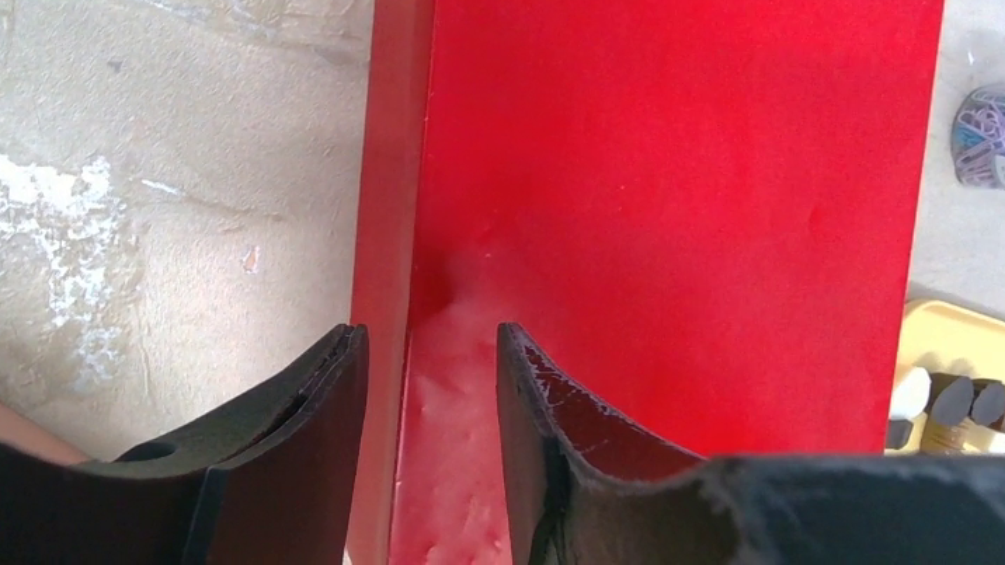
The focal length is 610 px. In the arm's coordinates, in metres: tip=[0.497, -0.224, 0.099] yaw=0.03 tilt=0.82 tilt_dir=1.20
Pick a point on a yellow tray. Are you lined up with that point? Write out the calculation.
Yellow tray: at (959, 341)
Going straight down, the gripper lands at: (414, 324)
Error right in the image ≈ 0.374 m
Error up in the image ≈ -0.059 m
Image right, in the arm's axes = (cos(yaw), sin(yaw)) = (cos(0.03), sin(0.03)) = (1.000, 0.030)
Image up, in the arm's axes = (-sin(yaw), cos(yaw)) = (-0.030, 1.000)
Move = error right * image right + error up * image up = 0.374 * (1.000, 0.030) + (-0.059) * (-0.030, 1.000) = (0.376, -0.048) m
Target = tip + move = (0.497, -0.224) + (0.376, -0.048) = (0.873, -0.272) m
Distance to move = sqrt(0.376^2 + (-0.048)^2) = 0.379 m
Lined up (within 0.02 m)? 0.379 >= 0.02, so no
